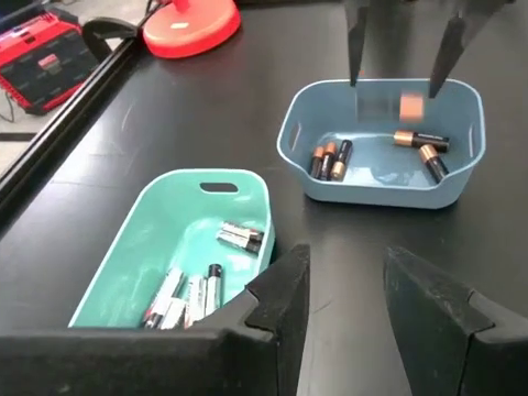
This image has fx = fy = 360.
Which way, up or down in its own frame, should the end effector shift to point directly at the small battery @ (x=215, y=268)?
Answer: Down
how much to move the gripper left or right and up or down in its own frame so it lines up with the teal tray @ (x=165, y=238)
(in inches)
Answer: 5.3 inches to the left / 2.9 inches down
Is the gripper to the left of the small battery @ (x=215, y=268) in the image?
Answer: Nope
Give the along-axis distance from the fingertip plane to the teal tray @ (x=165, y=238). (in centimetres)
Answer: Approx. 17.2 centimetres
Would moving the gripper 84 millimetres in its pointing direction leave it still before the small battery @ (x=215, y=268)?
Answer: Yep
